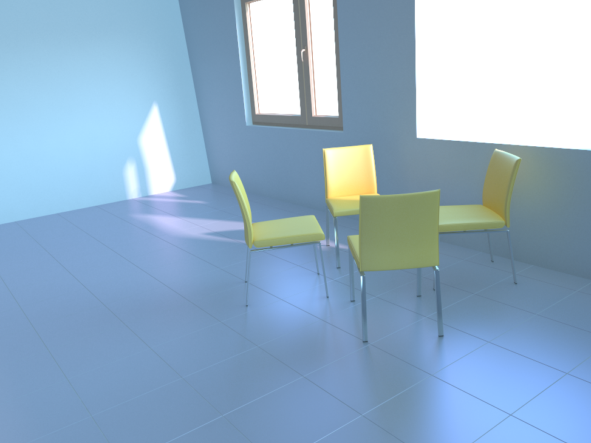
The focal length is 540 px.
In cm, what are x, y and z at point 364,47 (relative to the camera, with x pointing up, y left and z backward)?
(127, -50, -393)

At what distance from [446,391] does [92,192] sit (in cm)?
457

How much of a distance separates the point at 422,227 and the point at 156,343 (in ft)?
4.56

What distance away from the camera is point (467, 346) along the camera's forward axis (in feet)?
7.86

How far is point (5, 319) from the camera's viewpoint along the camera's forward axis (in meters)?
3.04

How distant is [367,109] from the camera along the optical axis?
13.3ft

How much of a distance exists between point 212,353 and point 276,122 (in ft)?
10.1

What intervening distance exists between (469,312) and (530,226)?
0.83m

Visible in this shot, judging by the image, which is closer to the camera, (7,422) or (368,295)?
(7,422)

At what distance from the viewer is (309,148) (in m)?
4.72

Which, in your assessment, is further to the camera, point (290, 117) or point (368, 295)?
point (290, 117)

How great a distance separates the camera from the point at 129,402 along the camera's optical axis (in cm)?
217

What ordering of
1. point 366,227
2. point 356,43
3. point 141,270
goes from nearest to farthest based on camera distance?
point 366,227 < point 141,270 < point 356,43

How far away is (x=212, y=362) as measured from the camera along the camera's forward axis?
2420 mm

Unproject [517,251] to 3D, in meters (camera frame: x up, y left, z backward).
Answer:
(-0.18, -1.35, -3.30)

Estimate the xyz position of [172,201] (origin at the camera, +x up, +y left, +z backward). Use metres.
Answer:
(0.21, 1.28, -5.59)

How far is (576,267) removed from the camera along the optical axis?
119 inches

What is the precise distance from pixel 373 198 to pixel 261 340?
88cm

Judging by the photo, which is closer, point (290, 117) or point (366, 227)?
point (366, 227)

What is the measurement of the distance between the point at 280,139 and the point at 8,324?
2.86 m

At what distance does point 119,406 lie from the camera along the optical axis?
215 centimetres

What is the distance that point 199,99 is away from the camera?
242 inches

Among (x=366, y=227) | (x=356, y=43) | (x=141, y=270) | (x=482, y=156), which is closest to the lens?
(x=366, y=227)
